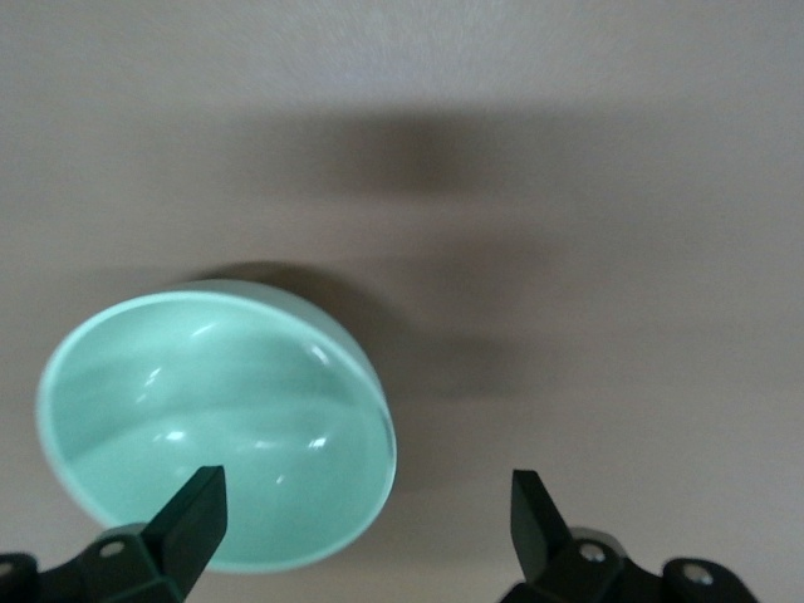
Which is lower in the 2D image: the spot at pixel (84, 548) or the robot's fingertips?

the spot at pixel (84, 548)

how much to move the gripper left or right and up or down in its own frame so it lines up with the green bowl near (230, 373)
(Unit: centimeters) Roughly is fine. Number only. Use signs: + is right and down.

[-7, -2]

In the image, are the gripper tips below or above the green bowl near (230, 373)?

below

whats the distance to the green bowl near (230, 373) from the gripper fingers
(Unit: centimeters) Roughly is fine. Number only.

10

